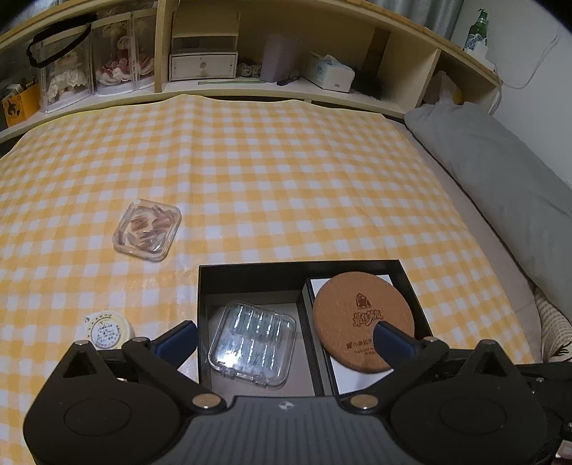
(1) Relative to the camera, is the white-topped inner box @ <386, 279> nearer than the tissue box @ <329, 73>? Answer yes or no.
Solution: Yes
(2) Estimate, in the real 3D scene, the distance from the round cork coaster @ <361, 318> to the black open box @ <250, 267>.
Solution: Approx. 106 mm
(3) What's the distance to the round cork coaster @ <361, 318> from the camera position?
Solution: Approx. 220 mm
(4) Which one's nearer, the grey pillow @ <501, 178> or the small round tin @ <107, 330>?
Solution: The small round tin
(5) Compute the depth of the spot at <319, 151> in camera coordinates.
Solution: Approx. 452 mm
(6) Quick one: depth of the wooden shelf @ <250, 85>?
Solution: Approx. 542 mm
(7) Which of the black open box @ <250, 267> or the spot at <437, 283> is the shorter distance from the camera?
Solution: The black open box @ <250, 267>
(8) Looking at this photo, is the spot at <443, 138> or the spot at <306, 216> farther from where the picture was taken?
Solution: The spot at <443, 138>
